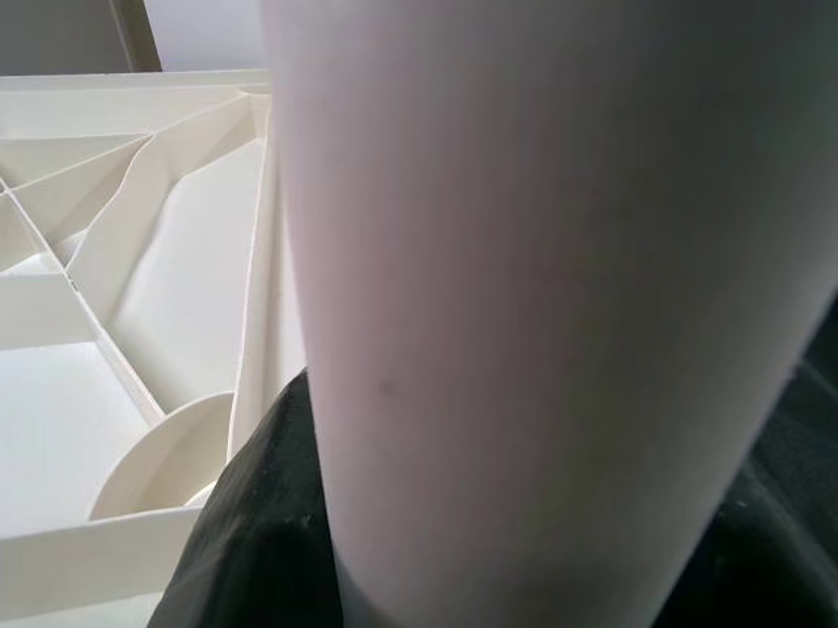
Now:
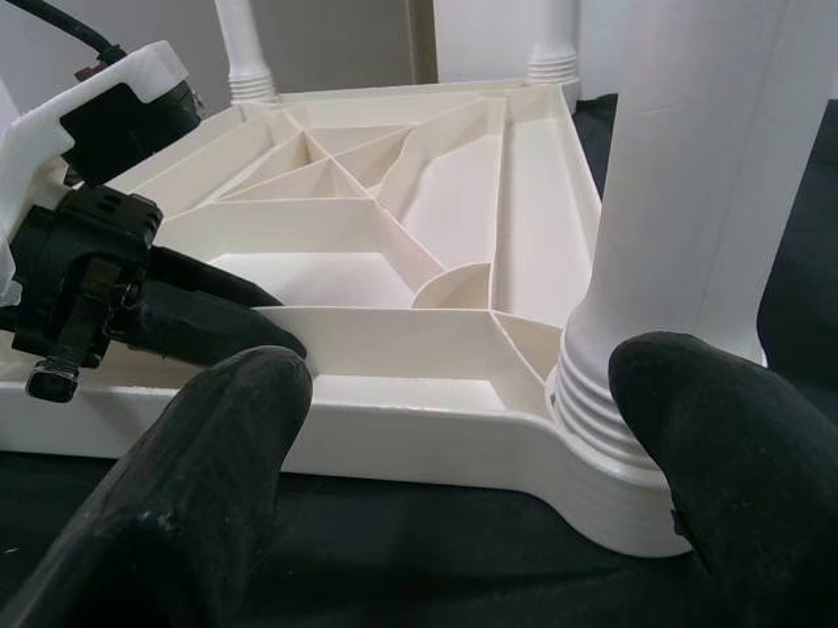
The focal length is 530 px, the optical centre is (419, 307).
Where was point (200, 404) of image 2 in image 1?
on the gripper
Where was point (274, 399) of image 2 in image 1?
on the gripper
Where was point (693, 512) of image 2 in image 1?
on the gripper
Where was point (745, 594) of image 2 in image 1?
on the gripper
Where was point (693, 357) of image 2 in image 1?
on the gripper
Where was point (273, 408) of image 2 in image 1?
on the gripper
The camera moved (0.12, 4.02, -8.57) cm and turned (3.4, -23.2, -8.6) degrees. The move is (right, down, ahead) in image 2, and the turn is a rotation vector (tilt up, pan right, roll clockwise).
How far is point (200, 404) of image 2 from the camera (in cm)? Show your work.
In image 1: it moves with the camera, so can't triangulate
Depth ~ 7.0 cm
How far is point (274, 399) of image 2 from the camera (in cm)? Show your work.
In image 1: it moves with the camera, so can't triangulate
Depth ~ 8.3 cm
